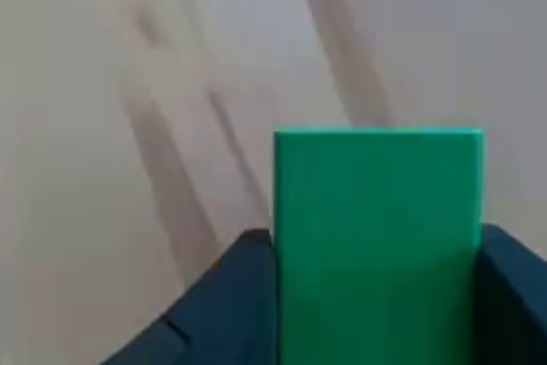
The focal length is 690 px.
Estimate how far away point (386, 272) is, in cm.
9.4
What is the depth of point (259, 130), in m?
0.14
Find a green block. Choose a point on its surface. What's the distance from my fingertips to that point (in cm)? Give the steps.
Where the fingertips would meet: pixel (365, 259), depth ≈ 10.9 cm
Green block: pixel (378, 185), depth ≈ 9.5 cm
Forward = object depth − fingertip depth = 9.5 − 10.9 = -1.4 cm
Right of the fingertips ≈ 0.0 cm
Down from the fingertips ≈ -1.3 cm
Total distance = √(forward² + right² + down²) = √((-1.4)² + 0.0² + (-1.3)²) = 1.9 cm
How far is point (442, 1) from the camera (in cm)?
13.7
